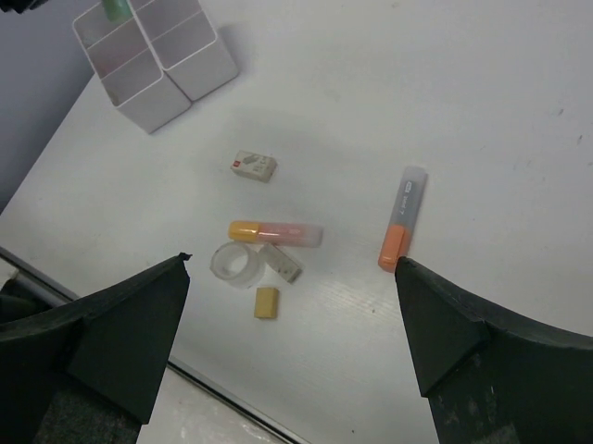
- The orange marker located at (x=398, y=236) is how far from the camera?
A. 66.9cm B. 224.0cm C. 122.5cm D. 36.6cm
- D. 36.6cm
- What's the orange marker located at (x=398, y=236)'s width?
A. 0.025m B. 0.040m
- A. 0.025m
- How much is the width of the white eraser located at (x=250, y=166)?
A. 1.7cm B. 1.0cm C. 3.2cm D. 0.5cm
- C. 3.2cm
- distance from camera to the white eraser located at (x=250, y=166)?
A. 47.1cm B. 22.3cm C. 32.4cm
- A. 47.1cm
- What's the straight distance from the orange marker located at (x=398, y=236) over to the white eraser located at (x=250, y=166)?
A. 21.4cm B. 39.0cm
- A. 21.4cm
